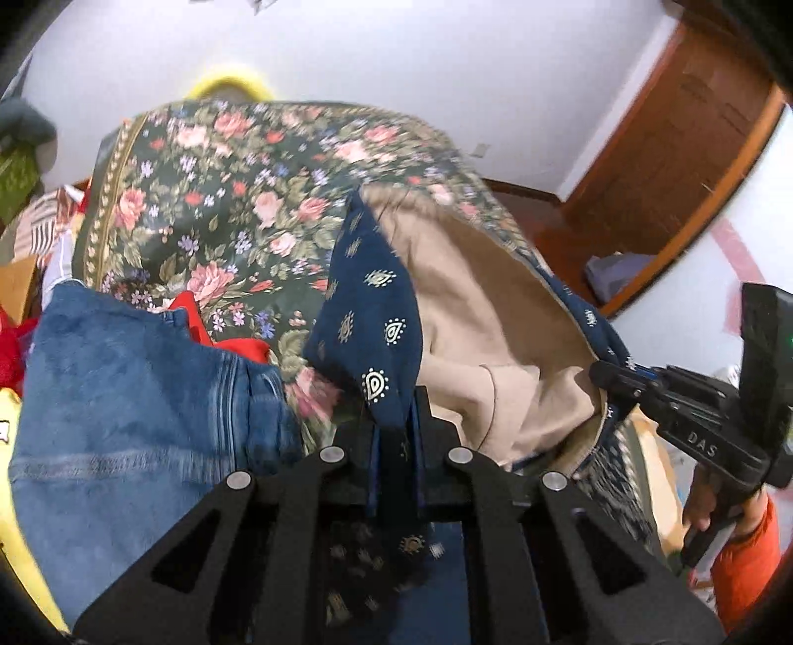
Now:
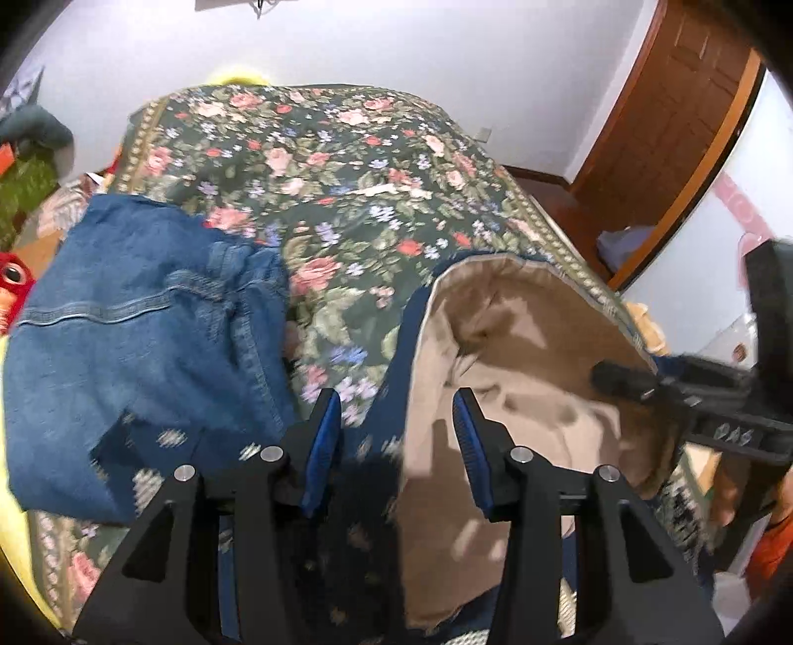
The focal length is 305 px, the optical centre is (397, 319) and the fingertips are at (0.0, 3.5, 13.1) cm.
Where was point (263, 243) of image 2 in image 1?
[254, 335]
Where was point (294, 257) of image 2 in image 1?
[291, 354]
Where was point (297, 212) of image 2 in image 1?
[290, 299]
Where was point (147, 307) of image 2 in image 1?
[149, 460]
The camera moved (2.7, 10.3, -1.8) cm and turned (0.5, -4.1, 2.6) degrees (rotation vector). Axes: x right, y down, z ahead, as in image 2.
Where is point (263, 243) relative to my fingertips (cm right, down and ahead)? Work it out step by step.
Match in image 1: (254, 335)
Lens distortion: too large to triangulate
Estimated depth ≈ 29.7 cm
Right of the camera ≈ -14.3 cm
Down from the camera ≈ -8.1 cm
From the fingertips = (right, down, depth) - fingertips = (-14.3, -8.1, 29.7) - (0.0, 3.5, 13.1) = (-14.3, -11.6, 16.6) cm
Between the fingers? no
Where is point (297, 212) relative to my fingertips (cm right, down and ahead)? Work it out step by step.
Match in image 1: (290, 299)
Lens distortion: too large to triangulate
Estimated depth ≈ 30.7 cm
Right of the camera ≈ -11.0 cm
Down from the camera ≈ -11.7 cm
From the fingertips = (right, down, depth) - fingertips = (-11.0, -11.7, 30.7) - (0.0, 3.5, 13.1) = (-11.0, -15.2, 17.6) cm
Between the fingers? no
